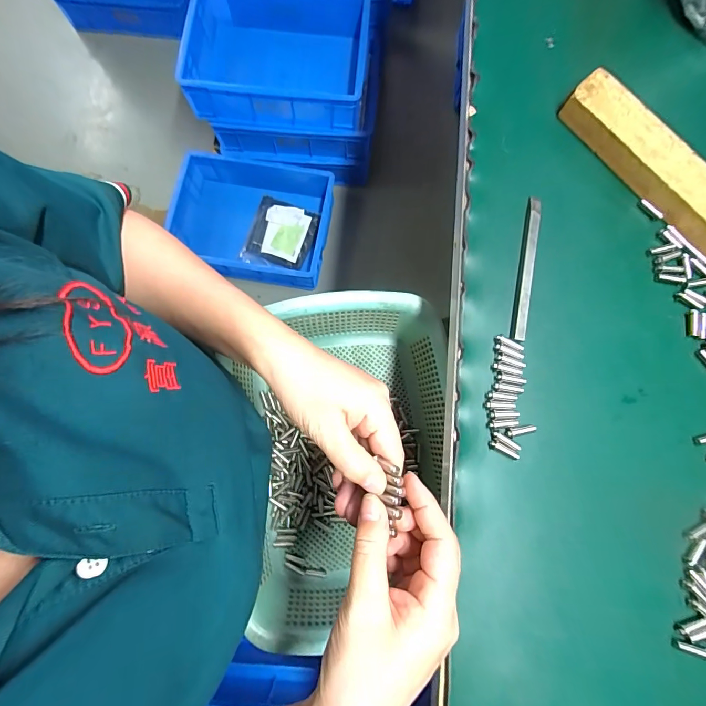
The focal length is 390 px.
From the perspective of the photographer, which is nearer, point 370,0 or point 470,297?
point 470,297

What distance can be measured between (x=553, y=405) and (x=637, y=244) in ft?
0.507

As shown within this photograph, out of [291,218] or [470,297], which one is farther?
[291,218]

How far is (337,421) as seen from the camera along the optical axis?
23.8 centimetres

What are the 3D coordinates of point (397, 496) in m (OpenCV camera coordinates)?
(0.027, 0.087, 0.234)

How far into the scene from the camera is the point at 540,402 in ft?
0.925

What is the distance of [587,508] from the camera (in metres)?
0.269

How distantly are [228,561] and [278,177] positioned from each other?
1.075 metres

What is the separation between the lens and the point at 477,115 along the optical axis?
1.083 feet

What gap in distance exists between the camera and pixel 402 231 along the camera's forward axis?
1.157 metres

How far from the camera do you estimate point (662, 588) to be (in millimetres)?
260

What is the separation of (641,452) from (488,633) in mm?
166

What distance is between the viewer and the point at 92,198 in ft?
0.906

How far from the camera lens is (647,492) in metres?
0.273

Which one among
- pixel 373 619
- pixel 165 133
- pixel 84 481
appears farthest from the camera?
pixel 165 133

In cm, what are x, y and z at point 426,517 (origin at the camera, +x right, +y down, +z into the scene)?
(4.3, 9.7, 22.8)

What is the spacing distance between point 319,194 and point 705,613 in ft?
3.639

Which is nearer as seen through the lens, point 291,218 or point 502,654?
point 502,654

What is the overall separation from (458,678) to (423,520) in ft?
0.373

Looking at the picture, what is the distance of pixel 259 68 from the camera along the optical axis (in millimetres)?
1074

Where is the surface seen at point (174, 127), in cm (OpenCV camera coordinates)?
(-65.5, -82.8, 142.4)

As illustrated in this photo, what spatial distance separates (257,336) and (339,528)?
246mm

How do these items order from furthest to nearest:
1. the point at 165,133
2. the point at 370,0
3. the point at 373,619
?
the point at 165,133 > the point at 370,0 > the point at 373,619
